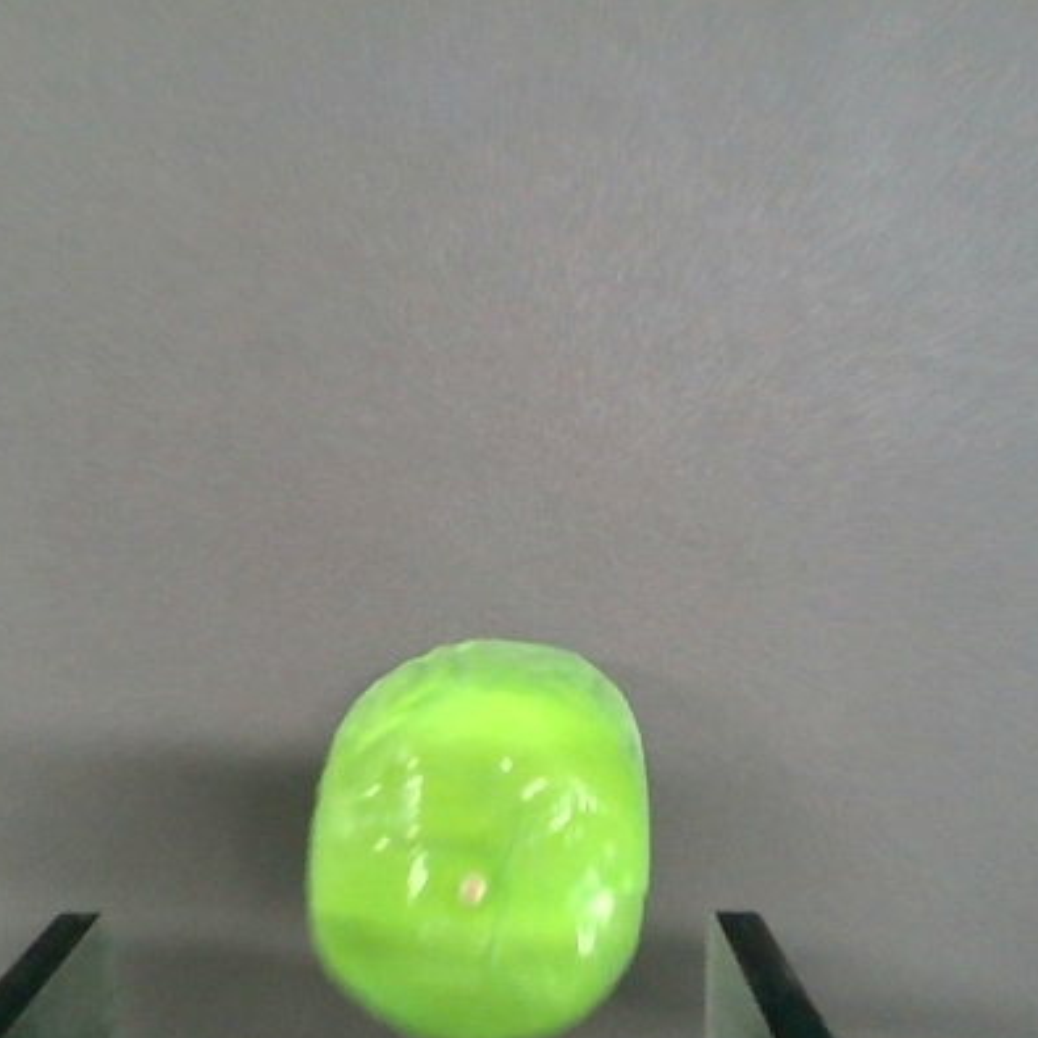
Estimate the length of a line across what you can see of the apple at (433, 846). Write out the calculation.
Actual size ≈ 5.7 cm
Edges: (308, 846), (650, 846)
Apparent size = 650 - 308 = 342 px
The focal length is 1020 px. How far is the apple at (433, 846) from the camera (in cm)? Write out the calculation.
Distance = focal length · actual size / apparent size = 1020 · 5.7 / 342 = 17.0 cm
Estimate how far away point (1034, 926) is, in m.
0.230
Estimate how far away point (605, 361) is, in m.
0.230
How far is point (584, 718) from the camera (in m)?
0.171
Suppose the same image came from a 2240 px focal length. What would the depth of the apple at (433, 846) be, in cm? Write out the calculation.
Distance = focal length · actual size / apparent size = 2240 · 5.7 / 342 = 37.3 cm
